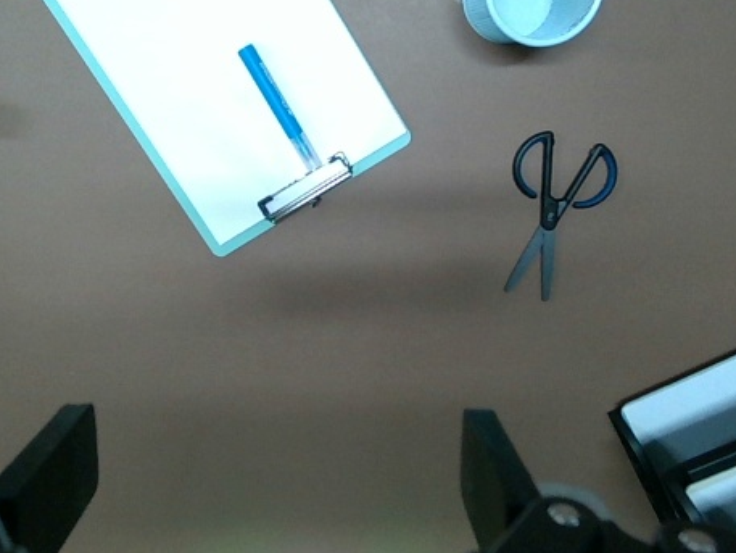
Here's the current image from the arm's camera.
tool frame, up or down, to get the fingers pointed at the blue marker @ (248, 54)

Up.

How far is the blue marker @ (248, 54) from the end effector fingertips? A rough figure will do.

44 cm.

